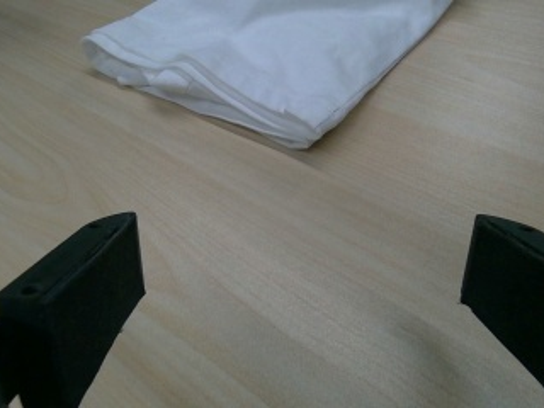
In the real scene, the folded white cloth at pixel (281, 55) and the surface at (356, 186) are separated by 9.0 cm, point to point.
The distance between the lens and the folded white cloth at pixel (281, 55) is 19.9 cm.
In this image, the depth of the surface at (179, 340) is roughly 12.2 cm.
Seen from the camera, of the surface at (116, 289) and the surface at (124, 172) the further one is the surface at (124, 172).
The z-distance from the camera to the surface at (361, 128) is 17.9 cm.
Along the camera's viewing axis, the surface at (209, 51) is 19.6 cm out.
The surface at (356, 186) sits 15.7 cm from the camera.
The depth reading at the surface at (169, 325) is 12.6 cm.
